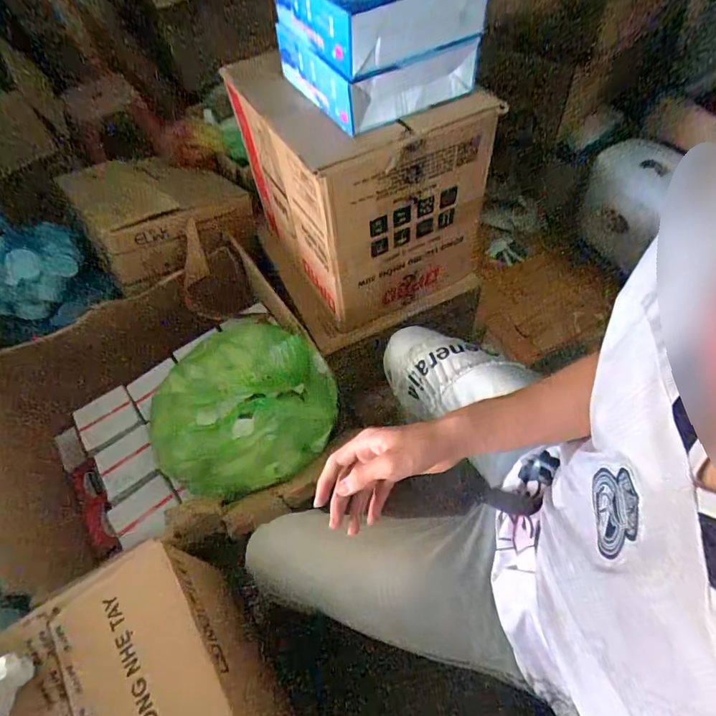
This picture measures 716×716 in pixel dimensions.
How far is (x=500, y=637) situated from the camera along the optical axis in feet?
1.77

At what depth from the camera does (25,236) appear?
0.95 m

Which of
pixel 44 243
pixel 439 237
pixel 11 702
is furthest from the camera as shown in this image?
pixel 44 243

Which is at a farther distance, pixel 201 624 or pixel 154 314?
pixel 154 314

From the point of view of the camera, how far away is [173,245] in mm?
991

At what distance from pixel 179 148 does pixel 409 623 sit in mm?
1220

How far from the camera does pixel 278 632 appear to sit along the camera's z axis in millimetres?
553

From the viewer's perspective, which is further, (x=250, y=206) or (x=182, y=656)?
(x=250, y=206)

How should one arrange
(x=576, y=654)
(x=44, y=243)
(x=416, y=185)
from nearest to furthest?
(x=576, y=654) → (x=416, y=185) → (x=44, y=243)

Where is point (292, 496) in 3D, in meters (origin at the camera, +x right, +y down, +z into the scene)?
(-0.115, 0.241, 0.778)

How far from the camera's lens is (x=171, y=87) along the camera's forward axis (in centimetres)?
100.2

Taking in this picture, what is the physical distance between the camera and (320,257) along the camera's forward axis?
81.1 centimetres

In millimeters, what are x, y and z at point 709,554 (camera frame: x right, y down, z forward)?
(156, 87, 198)

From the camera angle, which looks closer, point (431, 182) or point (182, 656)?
point (182, 656)

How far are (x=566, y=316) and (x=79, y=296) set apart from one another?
1.35 m

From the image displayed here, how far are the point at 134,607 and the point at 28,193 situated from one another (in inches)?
33.49

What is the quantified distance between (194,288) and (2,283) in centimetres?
40.4

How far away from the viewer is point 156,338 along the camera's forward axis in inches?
41.70

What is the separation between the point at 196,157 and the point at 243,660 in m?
1.15

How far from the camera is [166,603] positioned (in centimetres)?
53.3

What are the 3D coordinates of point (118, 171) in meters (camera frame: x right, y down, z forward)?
(-0.526, -0.410, 0.975)

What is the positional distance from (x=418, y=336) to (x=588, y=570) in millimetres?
541

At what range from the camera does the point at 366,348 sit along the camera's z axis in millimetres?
947
